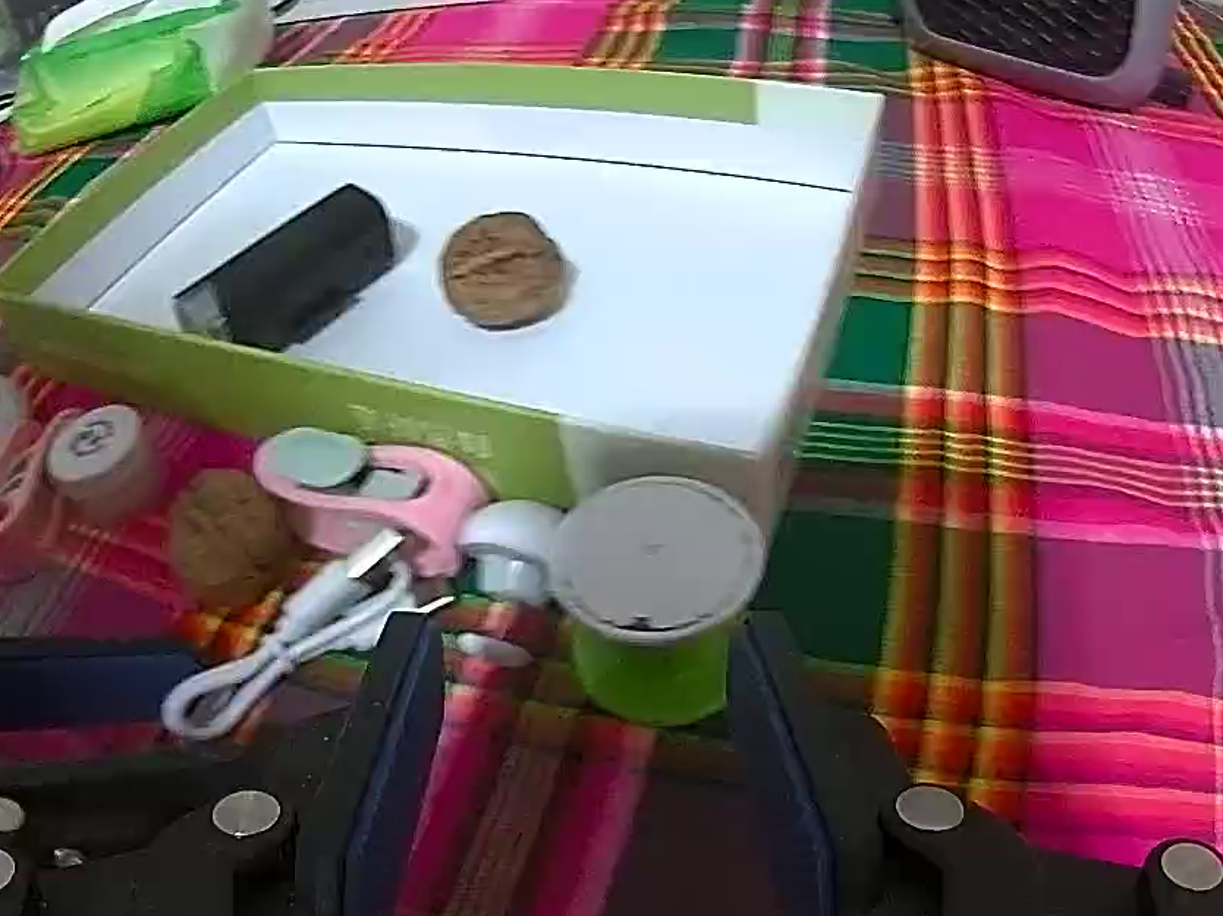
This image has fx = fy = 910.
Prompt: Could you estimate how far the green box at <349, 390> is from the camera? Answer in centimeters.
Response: 18.4 cm

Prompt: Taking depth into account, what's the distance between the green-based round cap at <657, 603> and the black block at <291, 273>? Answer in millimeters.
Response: 148 mm

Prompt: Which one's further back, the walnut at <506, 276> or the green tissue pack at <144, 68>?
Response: The green tissue pack

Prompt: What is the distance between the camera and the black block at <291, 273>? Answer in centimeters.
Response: 23.4 cm

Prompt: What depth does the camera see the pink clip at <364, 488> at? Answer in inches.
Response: 7.1 in

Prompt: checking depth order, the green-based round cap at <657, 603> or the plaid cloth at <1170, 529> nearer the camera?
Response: The green-based round cap

